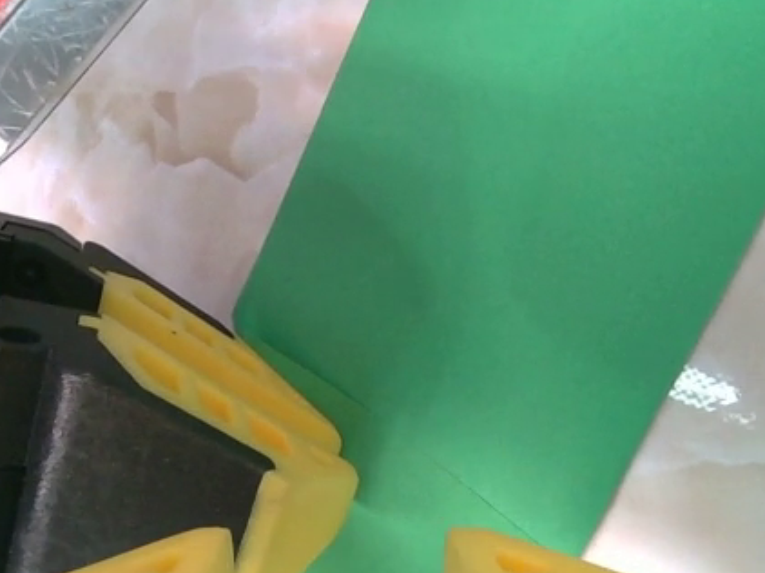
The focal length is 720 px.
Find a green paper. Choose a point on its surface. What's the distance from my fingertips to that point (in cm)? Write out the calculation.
Where the fingertips would meet: pixel (340, 561), depth: about 9.3 cm
Green paper: pixel (562, 129), depth: about 13.8 cm
Ahead = object depth - fingertip depth = 13.8 - 9.3 = 4.5 cm
Right of the fingertips: about 4.4 cm
Down from the fingertips: about -6.7 cm
Distance = sqrt(ahead^2 + right^2 + down^2) = sqrt(4.5^2 + 4.4^2 + (-6.7)^2) = 9.2 cm
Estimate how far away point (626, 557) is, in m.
0.124
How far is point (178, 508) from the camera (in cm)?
10.7
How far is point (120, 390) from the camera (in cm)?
10.4
